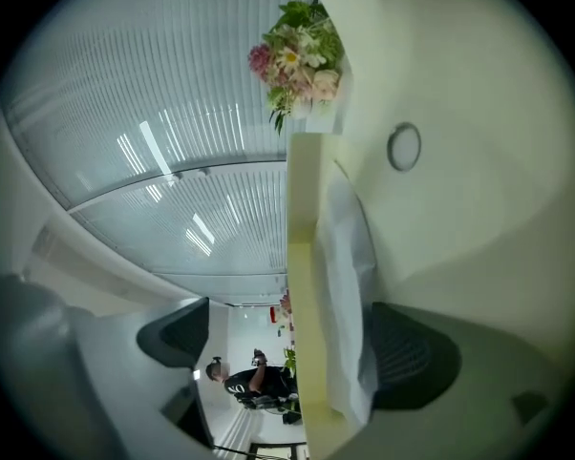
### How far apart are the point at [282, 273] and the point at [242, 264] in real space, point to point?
roughly 40.3 centimeters

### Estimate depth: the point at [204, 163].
roughly 42.9 centimeters

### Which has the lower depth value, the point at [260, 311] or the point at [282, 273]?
the point at [282, 273]

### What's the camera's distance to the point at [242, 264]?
roughly 113.7 centimeters

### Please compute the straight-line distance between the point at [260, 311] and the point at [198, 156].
roughly 404.5 centimeters

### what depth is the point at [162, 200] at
roughly 52.6 centimeters

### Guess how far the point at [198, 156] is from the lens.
roughly 40.2 centimeters

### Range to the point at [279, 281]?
roughly 153.7 centimeters

